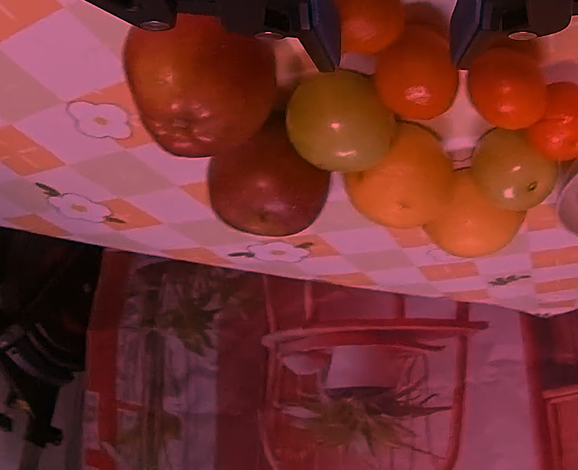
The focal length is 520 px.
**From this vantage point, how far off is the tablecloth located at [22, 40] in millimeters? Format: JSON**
{"answer_mm": 219}

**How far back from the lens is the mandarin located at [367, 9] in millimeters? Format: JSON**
{"answer_mm": 159}

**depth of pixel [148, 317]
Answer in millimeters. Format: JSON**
{"answer_mm": 1232}

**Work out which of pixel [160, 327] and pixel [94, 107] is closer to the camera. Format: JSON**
{"answer": "pixel [94, 107]"}

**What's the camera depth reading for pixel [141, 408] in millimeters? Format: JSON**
{"answer_mm": 1154}

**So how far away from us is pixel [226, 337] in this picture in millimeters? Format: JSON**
{"answer_mm": 1137}

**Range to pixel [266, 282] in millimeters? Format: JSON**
{"answer_mm": 1143}

